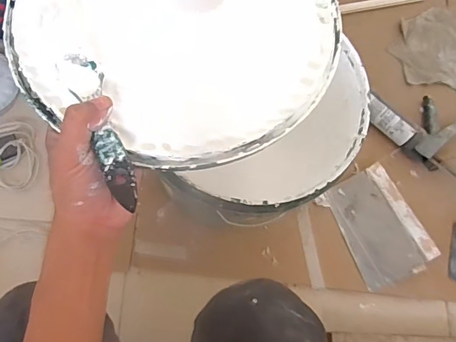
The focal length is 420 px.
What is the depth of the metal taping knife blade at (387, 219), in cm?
80.9
